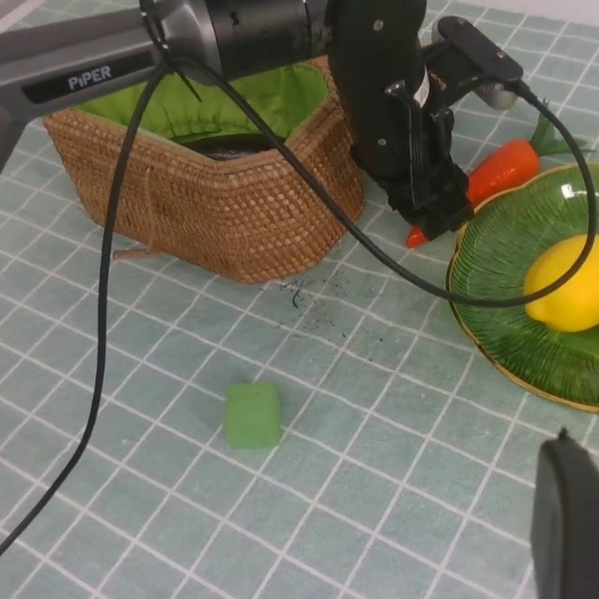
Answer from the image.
Depth to the complete green cube, please. I need it in inches. Reply in plain English.
About 21.1 in.
To grasp the complete green cube, what opening width is needed in inches? Reply in plain English.
The complete green cube: about 1.6 in.
